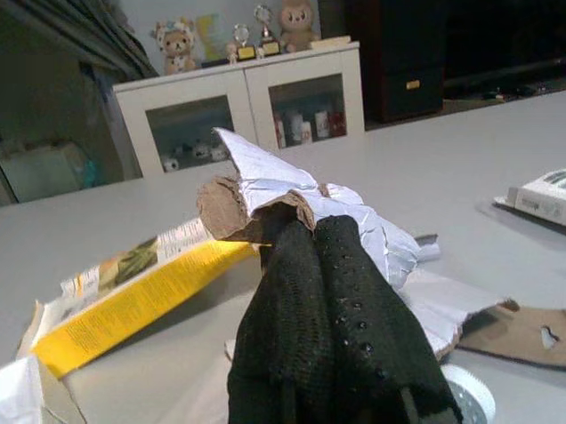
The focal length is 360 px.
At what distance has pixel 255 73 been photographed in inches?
41.79

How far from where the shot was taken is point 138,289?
0.897ft

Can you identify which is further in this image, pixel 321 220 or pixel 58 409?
pixel 58 409

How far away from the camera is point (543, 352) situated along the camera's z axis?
21.0 cm

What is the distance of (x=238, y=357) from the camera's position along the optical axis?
66mm

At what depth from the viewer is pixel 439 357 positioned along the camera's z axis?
20.0 cm

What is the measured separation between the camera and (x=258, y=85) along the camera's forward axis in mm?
1074

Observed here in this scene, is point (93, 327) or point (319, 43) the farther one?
point (319, 43)

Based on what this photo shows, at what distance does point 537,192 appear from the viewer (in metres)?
0.33

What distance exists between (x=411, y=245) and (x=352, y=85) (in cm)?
108.8

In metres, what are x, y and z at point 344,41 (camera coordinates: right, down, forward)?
(0.191, -0.529, 1.114)

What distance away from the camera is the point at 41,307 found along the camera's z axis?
0.32m

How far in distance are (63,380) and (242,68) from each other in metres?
0.96

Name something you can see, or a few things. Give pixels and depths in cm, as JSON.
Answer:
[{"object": "torn brown cardboard scrap", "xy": [230, 211], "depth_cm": 12.3}]

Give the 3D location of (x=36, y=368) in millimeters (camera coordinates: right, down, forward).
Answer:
(-156, 100, 231)

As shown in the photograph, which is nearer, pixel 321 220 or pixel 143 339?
pixel 321 220

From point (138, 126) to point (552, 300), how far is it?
1.03m

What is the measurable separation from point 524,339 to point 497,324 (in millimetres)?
16
